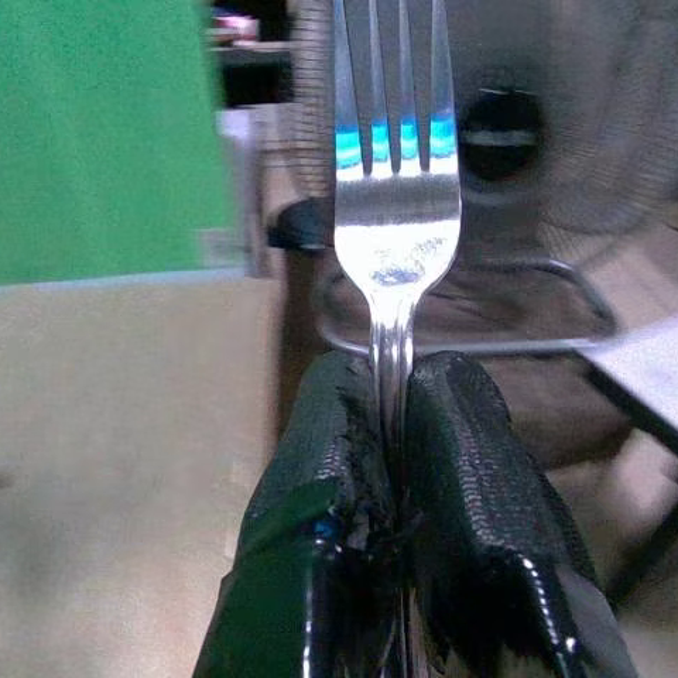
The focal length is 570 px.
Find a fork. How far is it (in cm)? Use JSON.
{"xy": [397, 208], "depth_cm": 11.0}
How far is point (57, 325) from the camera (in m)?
0.345
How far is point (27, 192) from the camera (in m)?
0.351
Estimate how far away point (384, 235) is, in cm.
10.9
